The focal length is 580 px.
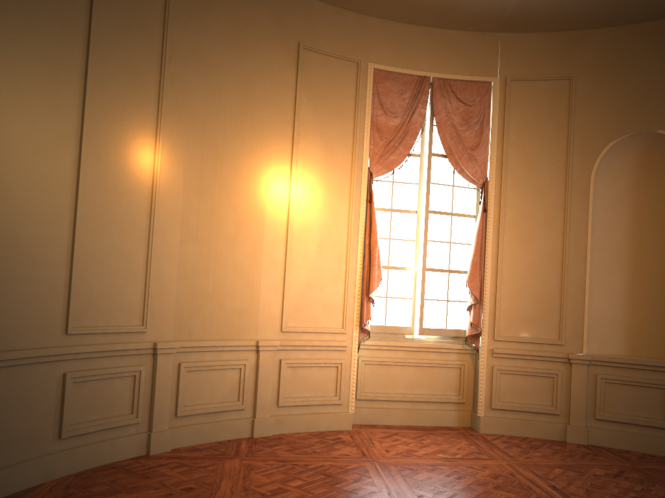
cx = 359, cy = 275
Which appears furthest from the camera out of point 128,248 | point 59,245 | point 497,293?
point 497,293

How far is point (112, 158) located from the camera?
4.25 metres

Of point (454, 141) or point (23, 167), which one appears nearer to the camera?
point (23, 167)

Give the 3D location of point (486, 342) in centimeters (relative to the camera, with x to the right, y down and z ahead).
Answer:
(134, 70, 604)

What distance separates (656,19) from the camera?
572 cm

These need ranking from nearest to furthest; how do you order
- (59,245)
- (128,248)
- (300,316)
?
(59,245) < (128,248) < (300,316)

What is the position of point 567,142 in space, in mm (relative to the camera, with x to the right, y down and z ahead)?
(2173, -1388, 5992)

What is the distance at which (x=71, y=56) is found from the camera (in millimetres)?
3886

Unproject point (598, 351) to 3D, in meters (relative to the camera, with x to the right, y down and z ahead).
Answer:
(2.51, 0.79, 6.04)

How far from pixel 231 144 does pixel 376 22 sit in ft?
7.03

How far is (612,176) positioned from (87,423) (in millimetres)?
5468

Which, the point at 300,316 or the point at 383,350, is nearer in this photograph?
the point at 300,316

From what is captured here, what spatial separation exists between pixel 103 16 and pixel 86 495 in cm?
328

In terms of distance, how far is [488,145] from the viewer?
615cm

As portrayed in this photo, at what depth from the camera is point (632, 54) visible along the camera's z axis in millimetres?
5814

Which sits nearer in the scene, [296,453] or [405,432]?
[296,453]

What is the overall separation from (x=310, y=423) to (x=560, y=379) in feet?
8.40

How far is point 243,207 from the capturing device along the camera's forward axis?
5249 millimetres

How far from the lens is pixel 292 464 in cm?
450

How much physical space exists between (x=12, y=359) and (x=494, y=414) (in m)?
4.41

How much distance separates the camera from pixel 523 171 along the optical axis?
6.08 metres

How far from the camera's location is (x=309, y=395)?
564 centimetres

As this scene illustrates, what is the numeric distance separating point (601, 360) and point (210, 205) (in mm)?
4056
